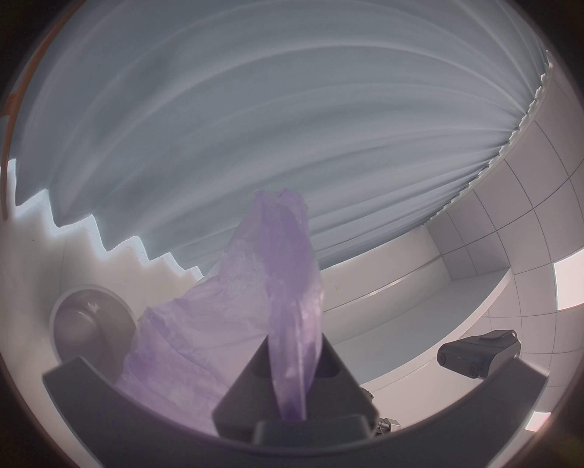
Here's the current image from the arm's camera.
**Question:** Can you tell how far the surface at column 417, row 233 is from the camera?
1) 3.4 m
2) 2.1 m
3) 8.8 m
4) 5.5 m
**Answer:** 2) 2.1 m

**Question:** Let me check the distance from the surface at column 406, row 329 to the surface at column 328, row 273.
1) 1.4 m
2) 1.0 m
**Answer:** 1) 1.4 m

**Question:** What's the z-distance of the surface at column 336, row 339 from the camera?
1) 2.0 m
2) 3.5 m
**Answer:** 1) 2.0 m

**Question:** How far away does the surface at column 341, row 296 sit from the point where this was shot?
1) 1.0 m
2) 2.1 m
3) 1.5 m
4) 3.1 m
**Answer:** 2) 2.1 m

